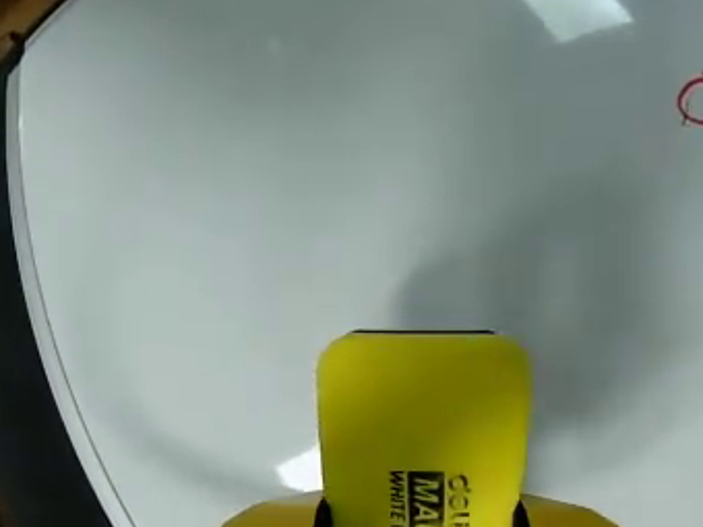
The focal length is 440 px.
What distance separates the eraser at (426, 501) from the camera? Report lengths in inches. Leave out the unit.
3.3

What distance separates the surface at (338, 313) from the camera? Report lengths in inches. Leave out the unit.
6.5

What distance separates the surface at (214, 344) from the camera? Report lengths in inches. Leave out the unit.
6.9

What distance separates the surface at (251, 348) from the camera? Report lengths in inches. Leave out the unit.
6.8

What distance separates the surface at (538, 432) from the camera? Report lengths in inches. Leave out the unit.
5.6

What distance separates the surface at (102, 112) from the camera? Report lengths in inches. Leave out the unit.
8.4

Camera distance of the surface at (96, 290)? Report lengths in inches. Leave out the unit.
7.7

